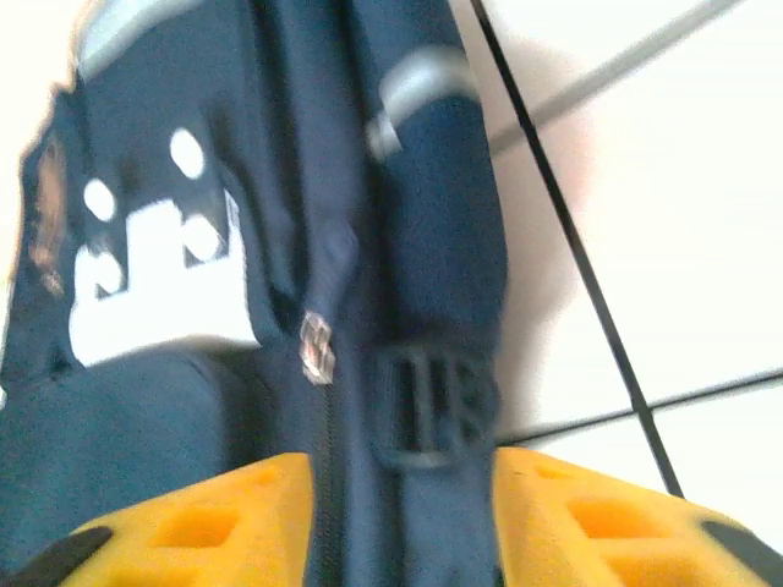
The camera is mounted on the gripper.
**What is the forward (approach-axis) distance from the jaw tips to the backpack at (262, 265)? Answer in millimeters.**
The backpack at (262, 265) is 84mm ahead.

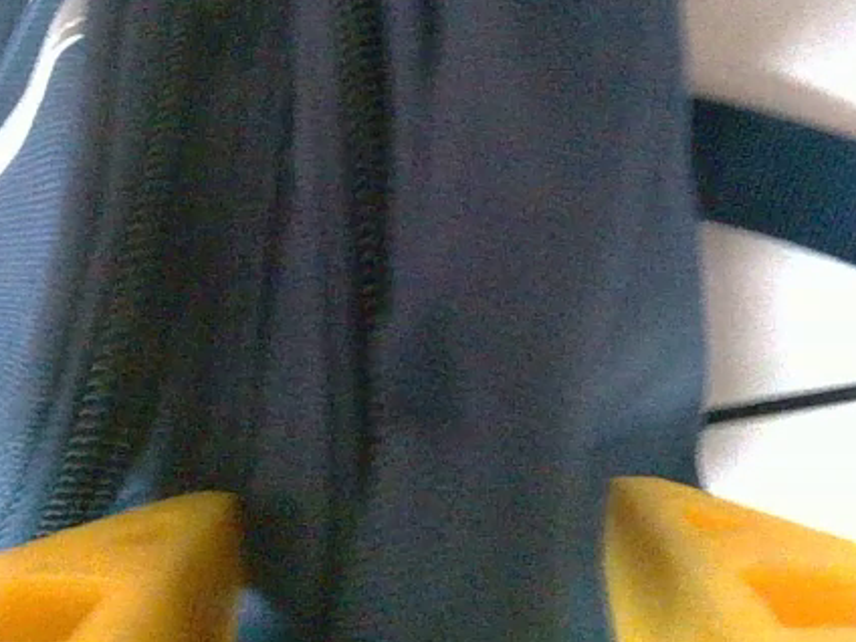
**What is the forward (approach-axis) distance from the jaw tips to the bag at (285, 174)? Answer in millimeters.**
The bag at (285, 174) is 26mm ahead.

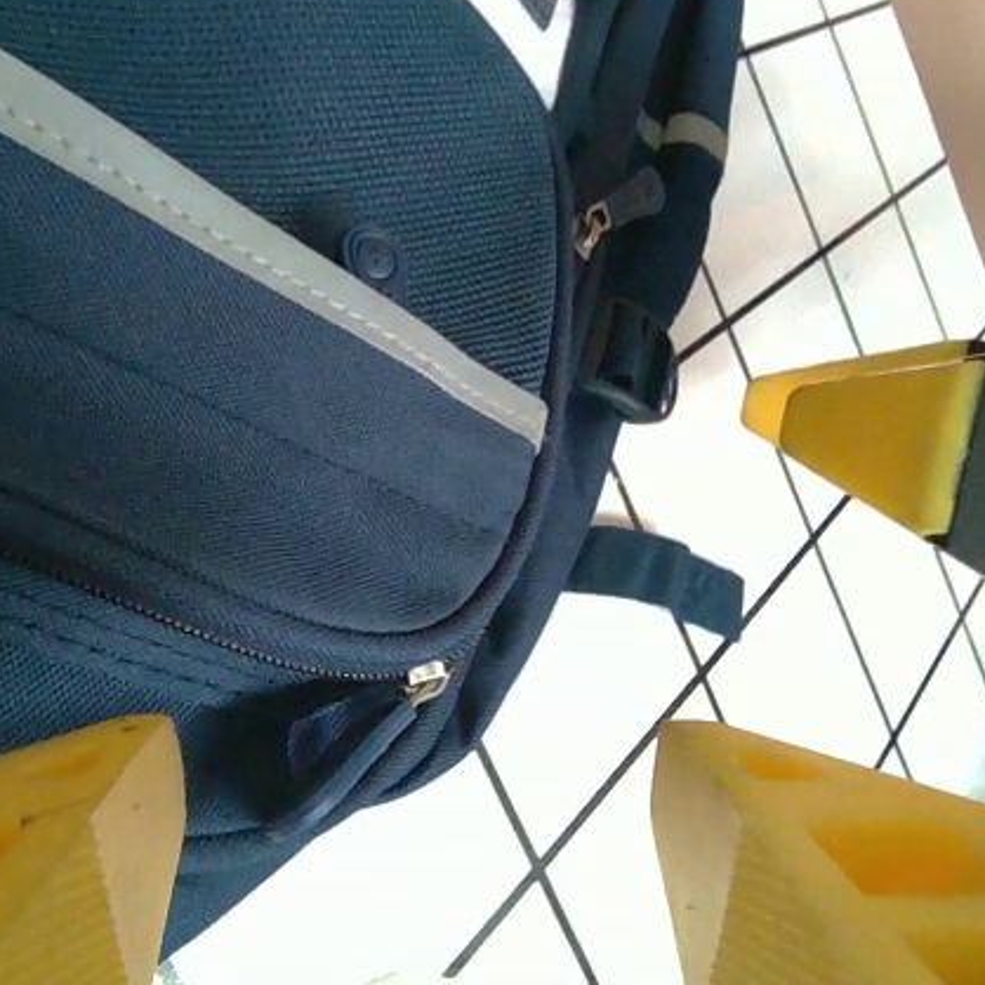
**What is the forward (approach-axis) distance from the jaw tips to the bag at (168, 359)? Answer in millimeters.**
The bag at (168, 359) is 59mm ahead.

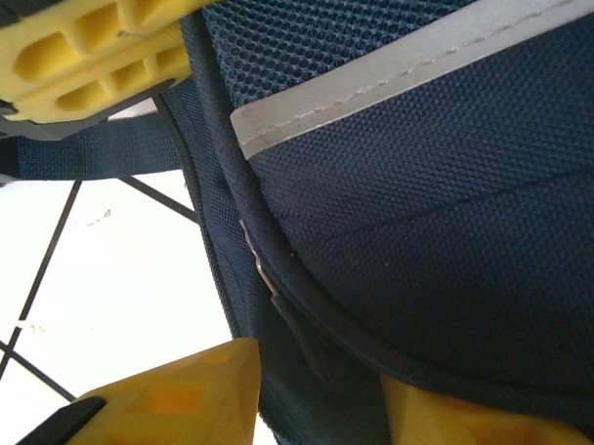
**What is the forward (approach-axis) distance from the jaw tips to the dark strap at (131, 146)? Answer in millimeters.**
The dark strap at (131, 146) is 84mm ahead.

